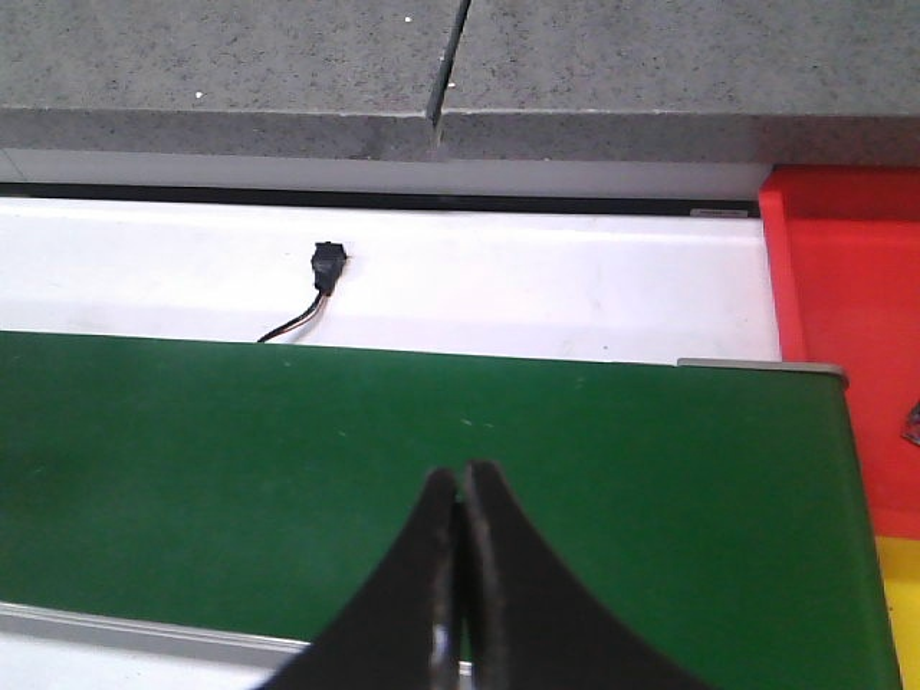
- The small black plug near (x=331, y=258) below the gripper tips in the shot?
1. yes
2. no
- 2.
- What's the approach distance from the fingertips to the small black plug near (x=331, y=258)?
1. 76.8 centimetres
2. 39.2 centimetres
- 2.
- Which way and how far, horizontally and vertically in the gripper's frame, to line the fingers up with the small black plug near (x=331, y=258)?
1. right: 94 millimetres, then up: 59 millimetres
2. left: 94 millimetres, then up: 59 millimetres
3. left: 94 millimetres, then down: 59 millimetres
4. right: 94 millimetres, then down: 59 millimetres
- 3.
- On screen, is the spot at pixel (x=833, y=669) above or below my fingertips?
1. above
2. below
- 2.
